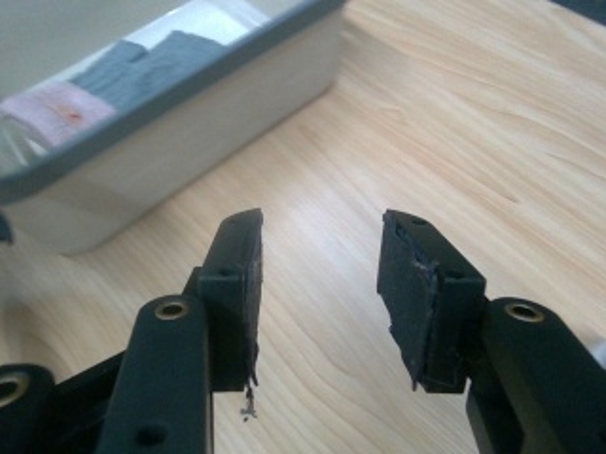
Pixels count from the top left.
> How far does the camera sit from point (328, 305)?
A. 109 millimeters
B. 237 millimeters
B
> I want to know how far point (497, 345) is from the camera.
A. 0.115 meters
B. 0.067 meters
B
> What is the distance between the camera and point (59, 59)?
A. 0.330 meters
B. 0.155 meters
A
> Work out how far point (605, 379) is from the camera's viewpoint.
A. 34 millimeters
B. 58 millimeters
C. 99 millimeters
B
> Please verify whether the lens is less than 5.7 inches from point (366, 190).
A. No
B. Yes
A
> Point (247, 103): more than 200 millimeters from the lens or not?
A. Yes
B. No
A
